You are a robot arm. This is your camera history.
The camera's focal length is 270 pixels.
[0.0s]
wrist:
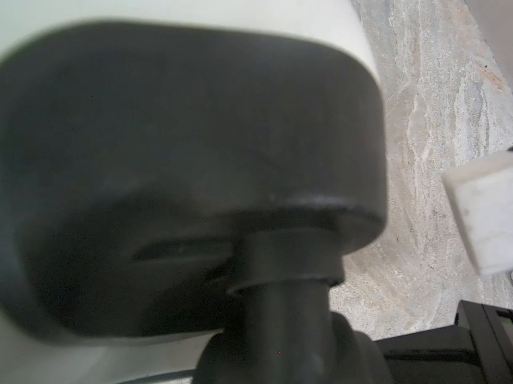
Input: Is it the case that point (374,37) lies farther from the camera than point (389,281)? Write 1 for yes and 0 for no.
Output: 1
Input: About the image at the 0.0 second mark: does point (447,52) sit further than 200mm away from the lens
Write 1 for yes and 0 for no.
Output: 1
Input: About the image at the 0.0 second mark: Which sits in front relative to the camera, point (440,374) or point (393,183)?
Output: Point (440,374).
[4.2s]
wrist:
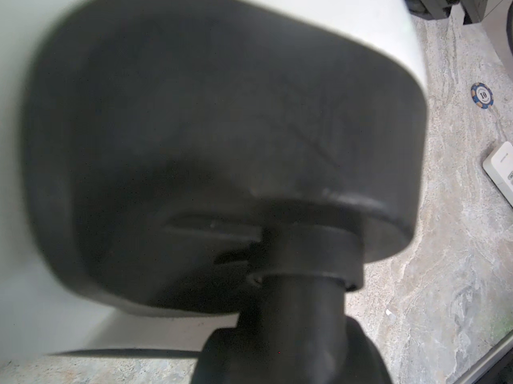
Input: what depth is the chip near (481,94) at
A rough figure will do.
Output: Approx. 405mm.
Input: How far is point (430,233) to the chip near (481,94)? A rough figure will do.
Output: Approx. 247mm.
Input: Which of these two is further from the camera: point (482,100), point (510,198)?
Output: Point (482,100).
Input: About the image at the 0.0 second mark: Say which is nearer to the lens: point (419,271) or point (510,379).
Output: Point (510,379).
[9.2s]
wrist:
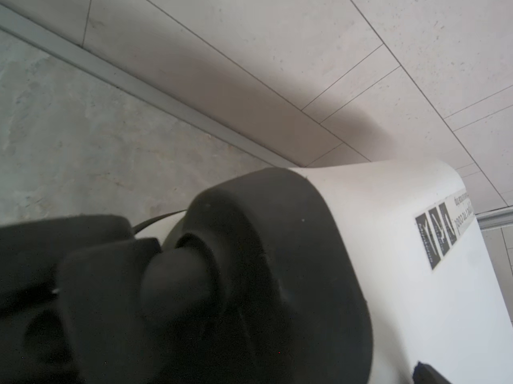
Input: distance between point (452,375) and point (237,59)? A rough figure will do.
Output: Approx. 333mm.
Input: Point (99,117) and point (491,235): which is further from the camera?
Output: Point (491,235).
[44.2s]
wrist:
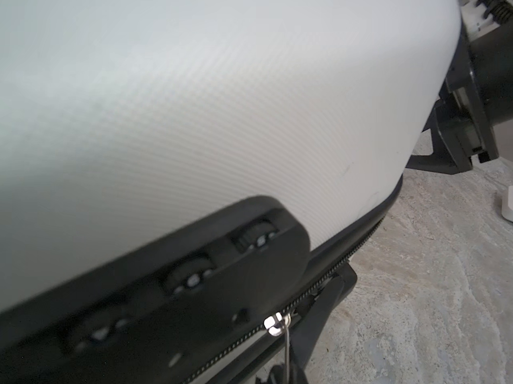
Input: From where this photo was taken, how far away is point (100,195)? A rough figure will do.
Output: Approx. 50mm.
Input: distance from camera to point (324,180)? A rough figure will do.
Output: Approx. 85mm.
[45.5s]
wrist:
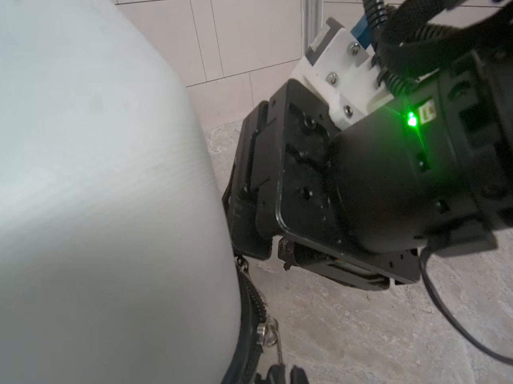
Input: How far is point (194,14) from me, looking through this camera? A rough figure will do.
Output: Approx. 523mm.
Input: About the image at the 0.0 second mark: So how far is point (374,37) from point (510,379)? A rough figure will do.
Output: Approx. 413mm.
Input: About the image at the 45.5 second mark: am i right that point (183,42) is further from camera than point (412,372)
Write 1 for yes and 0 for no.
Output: 1
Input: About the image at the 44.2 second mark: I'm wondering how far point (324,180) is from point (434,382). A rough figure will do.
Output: Approx. 195mm.
